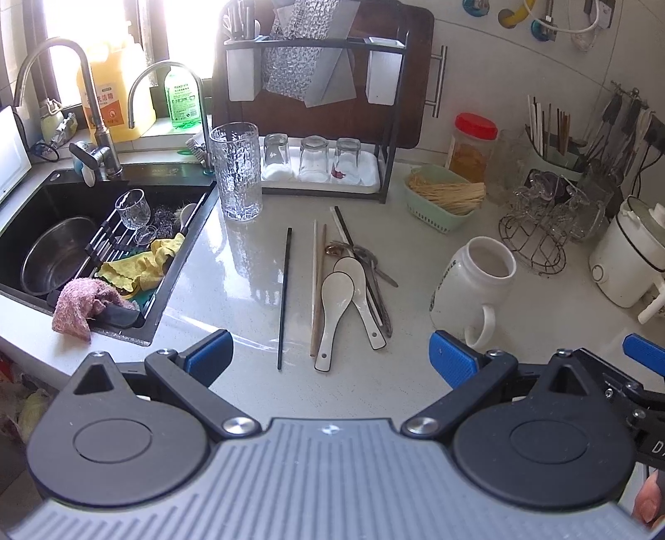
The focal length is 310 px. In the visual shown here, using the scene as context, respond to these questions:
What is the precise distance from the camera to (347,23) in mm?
346

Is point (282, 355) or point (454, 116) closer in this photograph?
point (282, 355)

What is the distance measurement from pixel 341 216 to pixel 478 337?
0.304m

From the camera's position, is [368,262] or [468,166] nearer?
[368,262]

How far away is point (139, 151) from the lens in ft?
2.278

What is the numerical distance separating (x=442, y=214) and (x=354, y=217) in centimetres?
15.3

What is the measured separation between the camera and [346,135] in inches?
22.47

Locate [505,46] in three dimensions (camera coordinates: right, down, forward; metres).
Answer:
(0.351, -0.435, 0.443)

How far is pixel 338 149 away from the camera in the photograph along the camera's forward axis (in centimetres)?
55.2

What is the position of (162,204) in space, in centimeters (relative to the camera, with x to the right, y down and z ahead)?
(-37.8, -12.7, 61.7)

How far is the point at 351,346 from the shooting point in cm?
38.0

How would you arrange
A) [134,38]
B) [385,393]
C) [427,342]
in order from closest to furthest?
1. [385,393]
2. [427,342]
3. [134,38]

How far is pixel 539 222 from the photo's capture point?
517mm

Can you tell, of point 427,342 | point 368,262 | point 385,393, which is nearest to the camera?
point 385,393

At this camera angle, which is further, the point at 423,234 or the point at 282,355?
the point at 423,234

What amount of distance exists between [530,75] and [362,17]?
37.4 centimetres

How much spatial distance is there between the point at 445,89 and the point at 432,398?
22.32 inches

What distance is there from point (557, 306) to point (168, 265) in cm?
67.0

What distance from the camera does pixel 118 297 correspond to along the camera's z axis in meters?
0.412

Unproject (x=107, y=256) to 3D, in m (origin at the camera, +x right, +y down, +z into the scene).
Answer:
(-0.475, -0.012, 0.538)

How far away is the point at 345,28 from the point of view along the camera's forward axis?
1.158ft

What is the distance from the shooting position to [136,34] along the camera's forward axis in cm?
51.8

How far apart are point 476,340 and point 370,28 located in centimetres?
54.5
